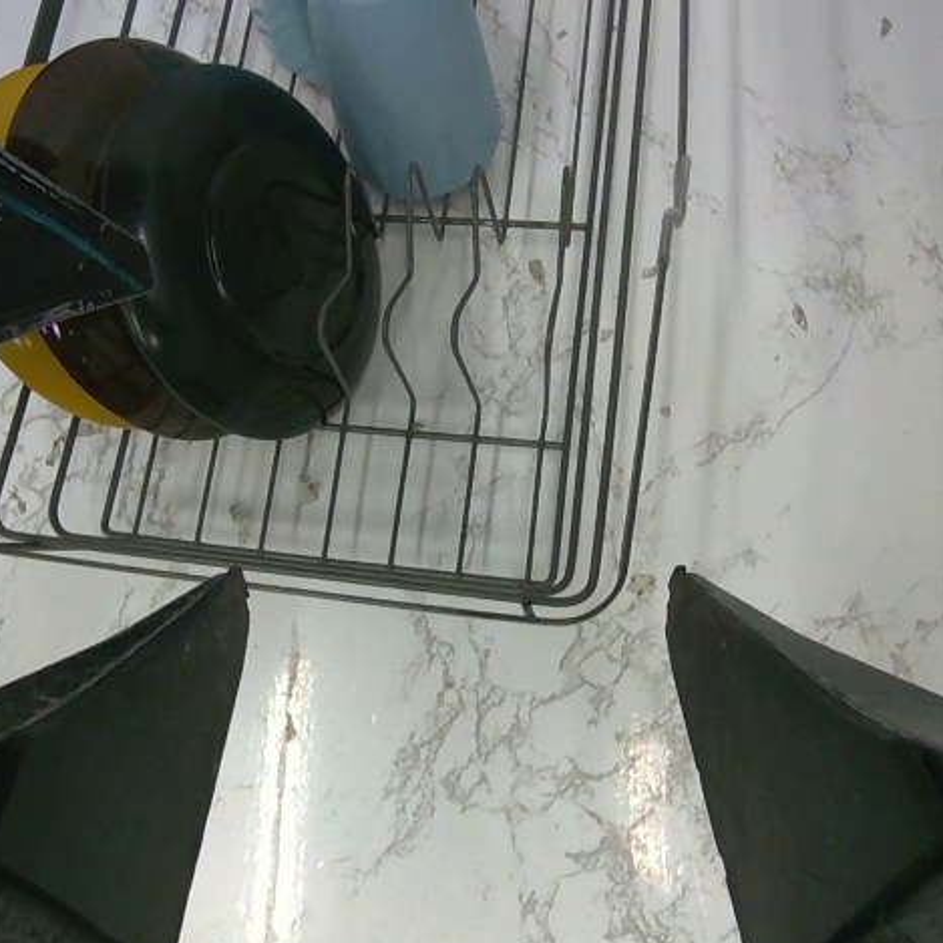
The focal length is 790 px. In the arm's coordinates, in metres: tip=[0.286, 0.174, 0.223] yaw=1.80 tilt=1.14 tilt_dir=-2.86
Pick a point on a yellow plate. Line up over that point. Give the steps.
Yellow plate: at (29, 352)
Going straight down, the gripper lands at: (513, 657)
Gap right in the image ~ -0.170 m
Gap up in the image ~ 0.105 m
Image right, in the arm's axes = (cos(yaw), sin(yaw)) = (cos(1.80), sin(1.80)) = (-0.227, 0.974)
Image up, in the arm's axes = (-sin(yaw), cos(yaw)) = (-0.974, -0.227)
Move = gap right * image right + gap up * image up = -0.170 * (-0.227, 0.974) + 0.105 * (-0.974, -0.227) = (-0.064, -0.189) m
New position = tip + move = (0.286, 0.174) + (-0.064, -0.189) = (0.222, -0.015) m
Length of the move = sqrt((-0.064)**2 + (-0.189)**2) = 0.200 m
Lined up to begin with (within 0.02 m)? 0.200 >= 0.02, so no
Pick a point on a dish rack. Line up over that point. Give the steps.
Dish rack: at (471, 483)
Going straight down, the gripper lands at: (513, 657)
Gap right in the image ~ -0.017 m
Gap up in the image ~ 0.079 m
Image right, in the arm's axes = (cos(yaw), sin(yaw)) = (cos(1.80), sin(1.80)) = (-0.227, 0.974)
Image up, in the arm's axes = (-sin(yaw), cos(yaw)) = (-0.974, -0.227)
Move = gap right * image right + gap up * image up = -0.017 * (-0.227, 0.974) + 0.079 * (-0.974, -0.227) = (-0.073, -0.034) m
New position = tip + move = (0.286, 0.174) + (-0.073, -0.034) = (0.213, 0.140) m
Length of the move = sqrt((-0.073)**2 + (-0.034)**2) = 0.081 m
Lined up to begin with (within 0.02 m)? 0.081 >= 0.02, so no
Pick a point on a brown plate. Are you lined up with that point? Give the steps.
Brown plate: at (81, 95)
Going straight down, the gripper lands at: (513, 657)
Gap right in the image ~ -0.138 m
Gap up in the image ~ 0.185 m
Image right, in the arm's axes = (cos(yaw), sin(yaw)) = (cos(1.80), sin(1.80)) = (-0.227, 0.974)
Image up, in the arm's axes = (-sin(yaw), cos(yaw)) = (-0.974, -0.227)
Move = gap right * image right + gap up * image up = -0.138 * (-0.227, 0.974) + 0.185 * (-0.974, -0.227) = (-0.149, -0.176) m
New position = tip + move = (0.286, 0.174) + (-0.149, -0.176) = (0.137, -0.002) m
Length of the move = sqrt((-0.149)**2 + (-0.176)**2) = 0.231 m
Lined up (within 0.02 m)? 0.231 >= 0.02, so no
